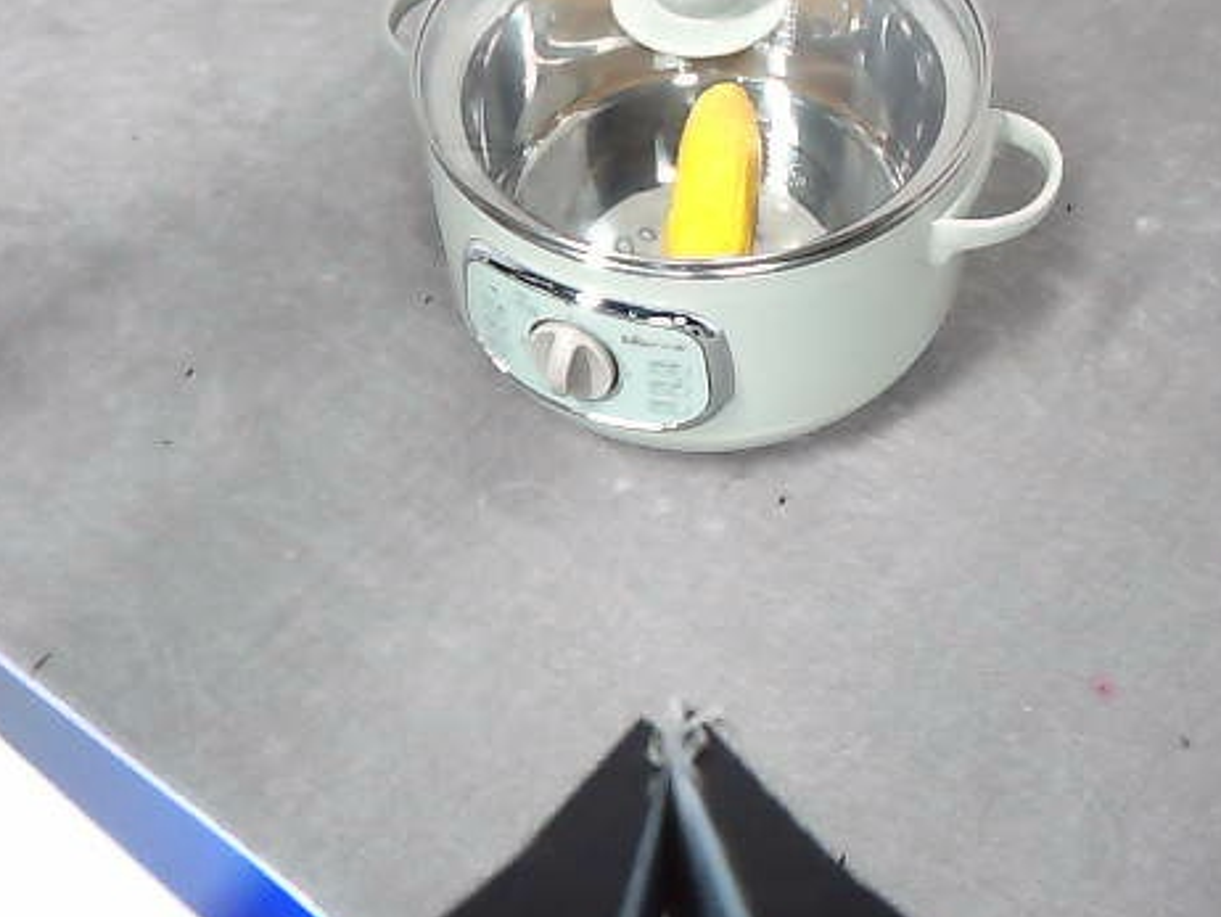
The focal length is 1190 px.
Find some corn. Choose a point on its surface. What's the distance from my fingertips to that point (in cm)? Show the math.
Where the fingertips would meet: pixel (680, 746), depth ≈ 13.4 cm
Corn: pixel (720, 170), depth ≈ 55.0 cm
Ahead = object depth − fingertip depth = 55.0 − 13.4 = 41.6 cm
Right of the fingertips ≈ 1.8 cm
Down from the fingertips ≈ -18.6 cm
Straight-line distance = √(ahead² + right² + down²) = √(41.6² + 1.8² + (-18.6)²) = 45.6 cm
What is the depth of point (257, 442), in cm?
56.5
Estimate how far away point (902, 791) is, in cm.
47.4
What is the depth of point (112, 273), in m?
0.62
